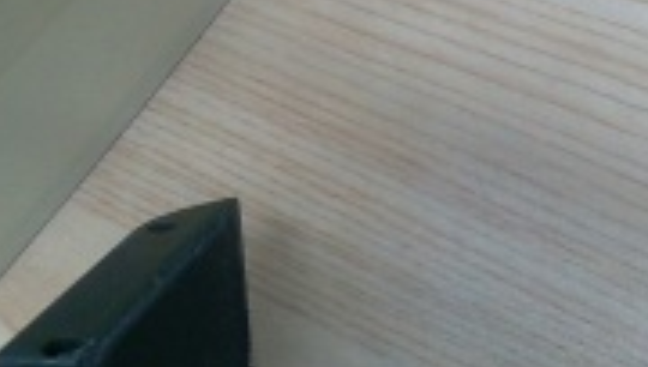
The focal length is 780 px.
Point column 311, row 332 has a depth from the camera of 10.6 cm.
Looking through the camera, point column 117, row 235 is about 11.8 cm away.
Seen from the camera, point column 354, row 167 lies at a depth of 11.8 cm.
